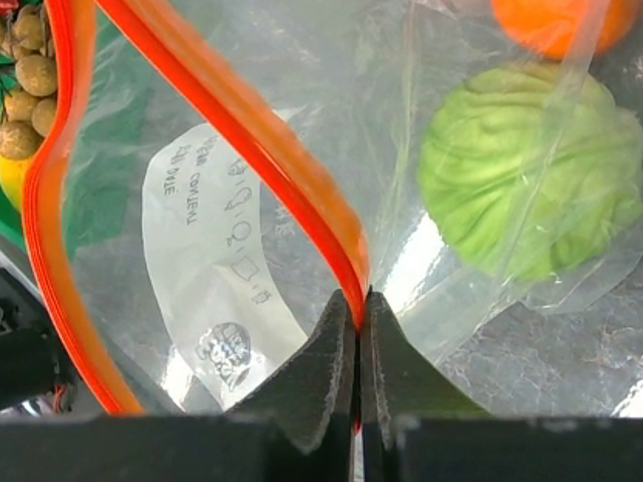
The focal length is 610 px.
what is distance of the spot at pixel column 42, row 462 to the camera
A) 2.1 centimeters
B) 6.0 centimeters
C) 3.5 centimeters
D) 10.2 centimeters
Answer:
C
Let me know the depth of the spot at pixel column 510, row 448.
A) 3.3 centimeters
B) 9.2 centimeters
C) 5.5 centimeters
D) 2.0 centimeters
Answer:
A
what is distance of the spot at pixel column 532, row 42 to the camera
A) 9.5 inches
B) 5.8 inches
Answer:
A
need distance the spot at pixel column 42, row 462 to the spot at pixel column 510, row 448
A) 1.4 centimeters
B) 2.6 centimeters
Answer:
B
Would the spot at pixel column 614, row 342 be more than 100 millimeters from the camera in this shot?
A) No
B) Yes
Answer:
B
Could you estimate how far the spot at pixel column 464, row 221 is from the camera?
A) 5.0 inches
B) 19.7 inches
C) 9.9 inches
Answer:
C
